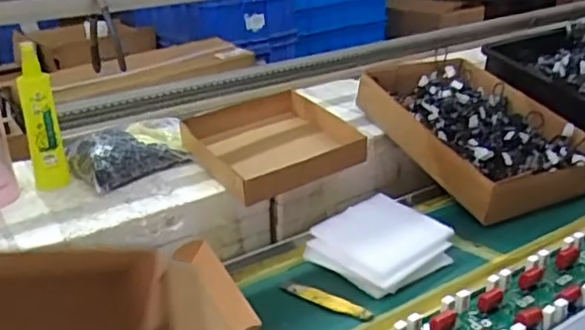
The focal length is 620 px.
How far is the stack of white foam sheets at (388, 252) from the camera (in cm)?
78.8
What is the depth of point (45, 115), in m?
0.858
